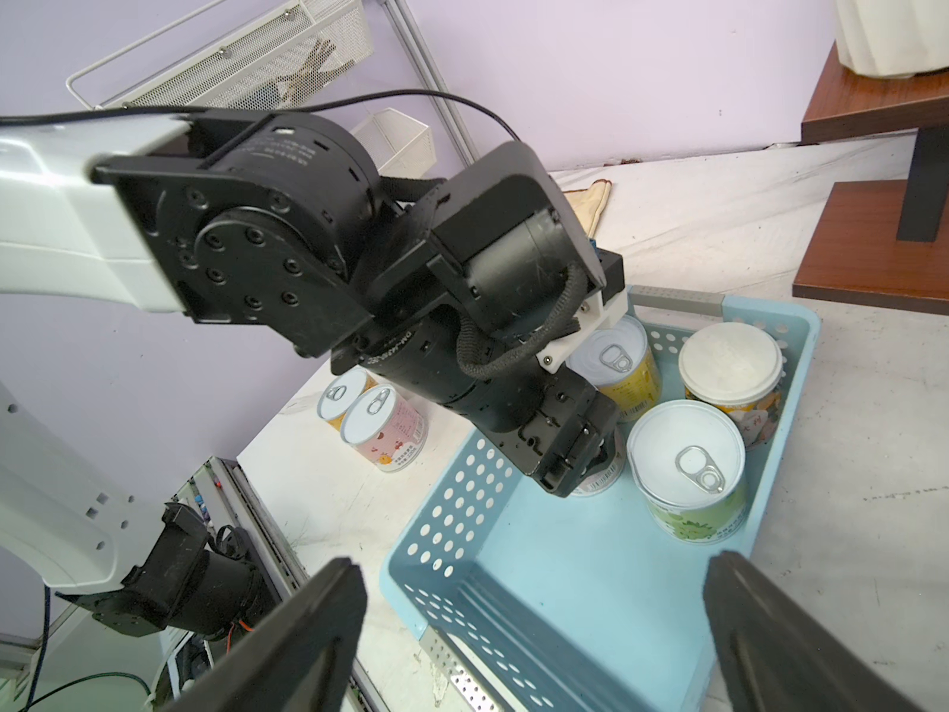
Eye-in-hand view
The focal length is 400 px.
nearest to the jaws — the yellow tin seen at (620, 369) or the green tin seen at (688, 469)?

the green tin

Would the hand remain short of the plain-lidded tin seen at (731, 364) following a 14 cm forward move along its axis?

yes

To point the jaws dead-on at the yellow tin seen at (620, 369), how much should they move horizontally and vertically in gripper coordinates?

right by 7.4 cm, then down by 7.8 cm

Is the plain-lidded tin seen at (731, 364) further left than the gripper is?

no

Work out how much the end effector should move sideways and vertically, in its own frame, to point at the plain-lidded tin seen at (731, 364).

right by 13.9 cm, then down by 4.6 cm

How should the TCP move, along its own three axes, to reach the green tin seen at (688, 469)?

right by 10.2 cm, then down by 9.5 cm, then forward by 13.9 cm

